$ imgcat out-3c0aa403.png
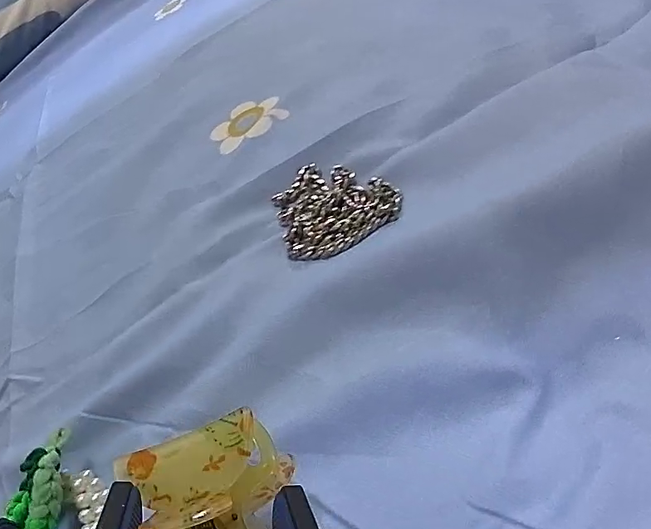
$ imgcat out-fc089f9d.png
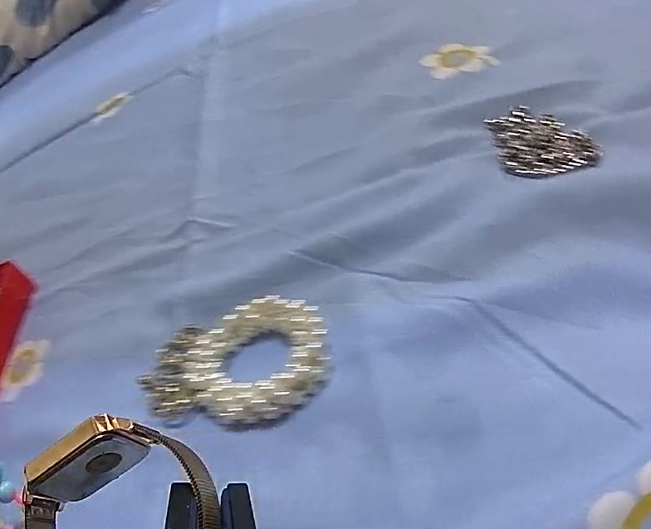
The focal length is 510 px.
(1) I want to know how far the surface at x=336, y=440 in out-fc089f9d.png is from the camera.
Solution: Approximately 17.1 cm.
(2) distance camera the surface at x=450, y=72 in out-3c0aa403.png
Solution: Approximately 24.5 cm.
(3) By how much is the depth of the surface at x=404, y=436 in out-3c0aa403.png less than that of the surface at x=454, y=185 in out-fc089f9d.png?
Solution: 9.5 cm.
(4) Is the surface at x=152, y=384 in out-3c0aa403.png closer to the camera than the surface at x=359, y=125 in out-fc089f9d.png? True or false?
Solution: True.
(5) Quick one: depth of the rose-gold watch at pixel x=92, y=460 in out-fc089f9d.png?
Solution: Approximately 11.4 cm.
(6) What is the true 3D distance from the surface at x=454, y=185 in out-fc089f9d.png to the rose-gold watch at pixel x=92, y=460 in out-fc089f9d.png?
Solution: Approximately 19.6 cm.
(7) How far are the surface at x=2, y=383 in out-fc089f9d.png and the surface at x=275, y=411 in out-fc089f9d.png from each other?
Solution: Approximately 19.1 cm.
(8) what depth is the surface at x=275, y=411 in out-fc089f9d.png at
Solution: Approximately 18.4 cm.
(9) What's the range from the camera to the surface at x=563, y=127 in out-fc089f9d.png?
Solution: Approximately 24.3 cm.
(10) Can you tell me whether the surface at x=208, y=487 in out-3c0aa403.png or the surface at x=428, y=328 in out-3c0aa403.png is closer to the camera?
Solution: The surface at x=208, y=487 in out-3c0aa403.png.
